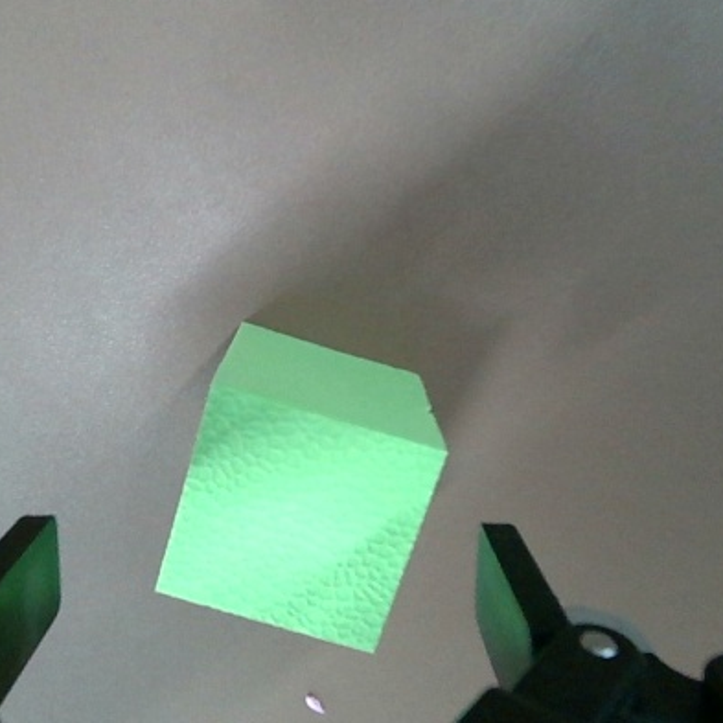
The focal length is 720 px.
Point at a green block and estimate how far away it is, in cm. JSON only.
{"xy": [321, 451], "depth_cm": 17.8}
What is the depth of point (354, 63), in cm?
21.6
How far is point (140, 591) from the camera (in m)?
0.250
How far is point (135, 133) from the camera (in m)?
0.221
